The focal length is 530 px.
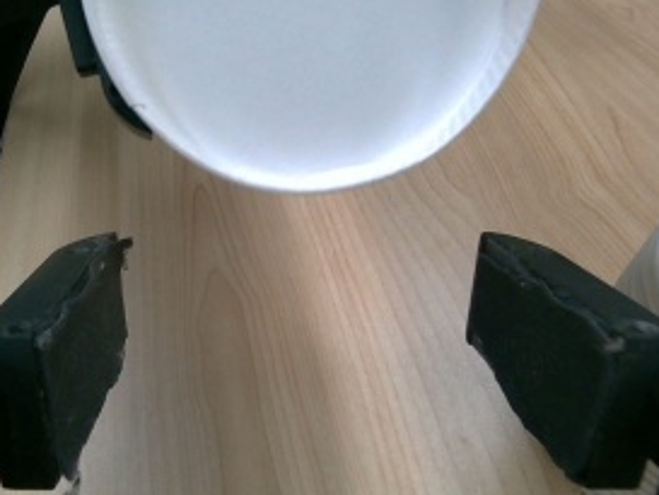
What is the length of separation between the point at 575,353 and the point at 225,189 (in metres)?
0.23

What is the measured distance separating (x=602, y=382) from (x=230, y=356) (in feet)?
0.57

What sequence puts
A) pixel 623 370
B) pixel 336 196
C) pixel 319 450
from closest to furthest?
pixel 623 370 < pixel 319 450 < pixel 336 196

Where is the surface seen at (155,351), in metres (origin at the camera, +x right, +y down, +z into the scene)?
(-0.078, 0.047, 0.227)

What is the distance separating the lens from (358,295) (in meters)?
0.24

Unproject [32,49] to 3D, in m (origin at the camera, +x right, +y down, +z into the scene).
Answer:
(-0.233, -0.156, 0.380)

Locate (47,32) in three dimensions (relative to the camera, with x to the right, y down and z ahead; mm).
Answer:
(-228, -174, 392)

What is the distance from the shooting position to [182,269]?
0.25 meters

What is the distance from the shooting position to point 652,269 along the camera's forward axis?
13.6cm

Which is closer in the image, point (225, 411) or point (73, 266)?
point (73, 266)

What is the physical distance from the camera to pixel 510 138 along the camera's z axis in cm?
29.4

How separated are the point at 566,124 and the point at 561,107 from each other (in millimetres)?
14

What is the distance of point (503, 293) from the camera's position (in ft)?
0.30

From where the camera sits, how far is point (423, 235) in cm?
25.9

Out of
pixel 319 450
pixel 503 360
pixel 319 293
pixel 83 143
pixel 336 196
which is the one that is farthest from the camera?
pixel 83 143

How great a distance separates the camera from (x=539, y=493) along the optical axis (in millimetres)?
192

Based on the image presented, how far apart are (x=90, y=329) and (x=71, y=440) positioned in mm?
16

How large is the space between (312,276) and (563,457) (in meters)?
0.17

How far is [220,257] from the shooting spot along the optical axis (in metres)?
0.26

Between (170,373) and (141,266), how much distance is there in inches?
2.43

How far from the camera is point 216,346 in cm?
22.8

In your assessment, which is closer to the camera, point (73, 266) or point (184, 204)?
point (73, 266)

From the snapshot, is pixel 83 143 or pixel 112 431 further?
pixel 83 143
